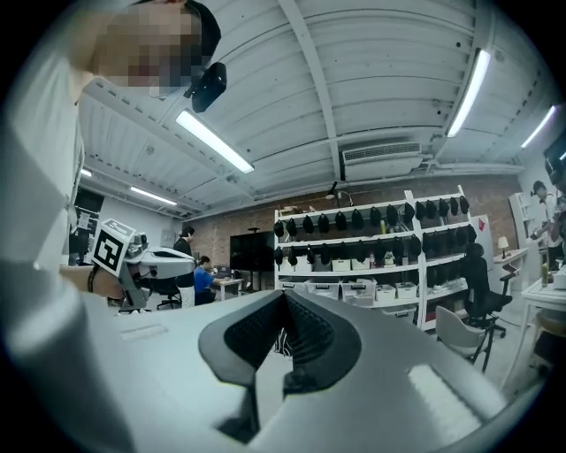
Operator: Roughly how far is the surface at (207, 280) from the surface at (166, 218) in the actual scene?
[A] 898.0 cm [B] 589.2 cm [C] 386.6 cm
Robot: [C] 386.6 cm
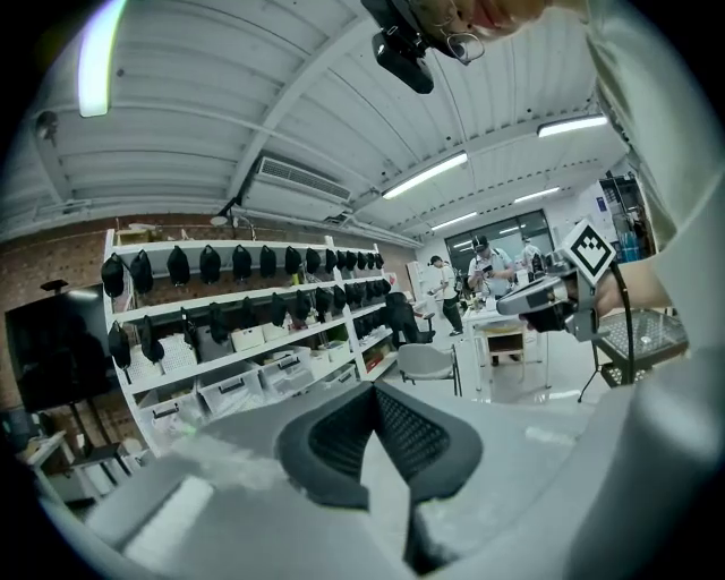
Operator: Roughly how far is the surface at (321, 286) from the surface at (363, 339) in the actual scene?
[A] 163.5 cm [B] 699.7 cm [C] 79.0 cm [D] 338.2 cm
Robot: [C] 79.0 cm
